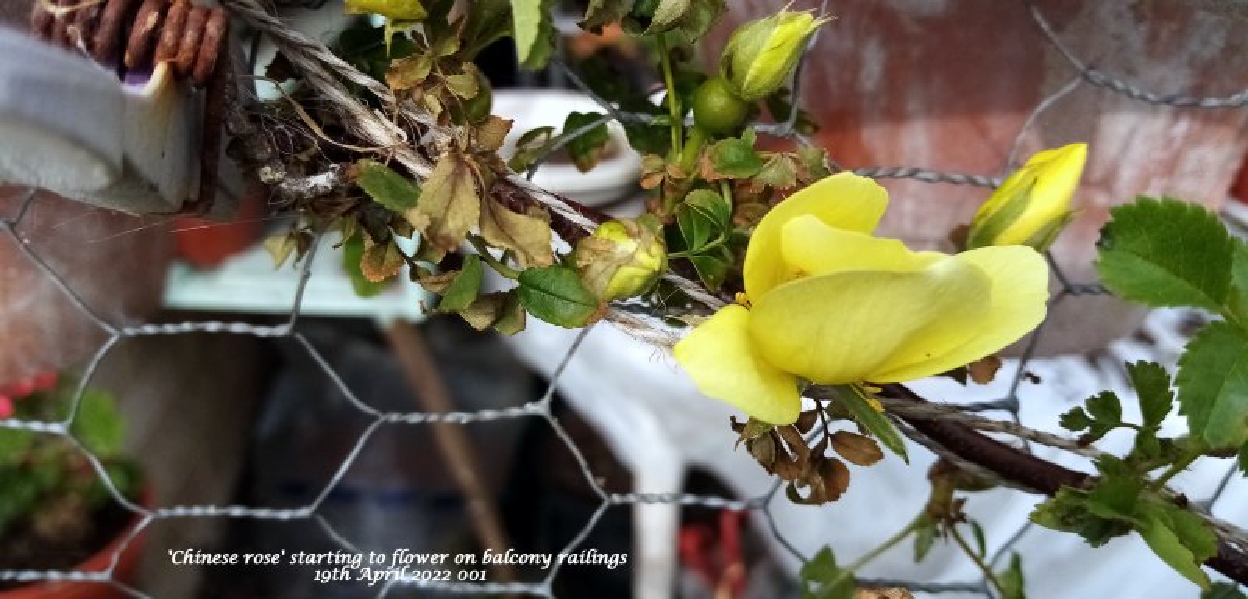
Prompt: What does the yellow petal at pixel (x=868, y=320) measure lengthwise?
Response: 2.9 cm

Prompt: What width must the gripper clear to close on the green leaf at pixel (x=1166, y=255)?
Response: 1.4 cm

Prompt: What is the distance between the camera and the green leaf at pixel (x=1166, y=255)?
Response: 17.8 cm

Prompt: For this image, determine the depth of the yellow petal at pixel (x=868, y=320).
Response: 16.2 cm

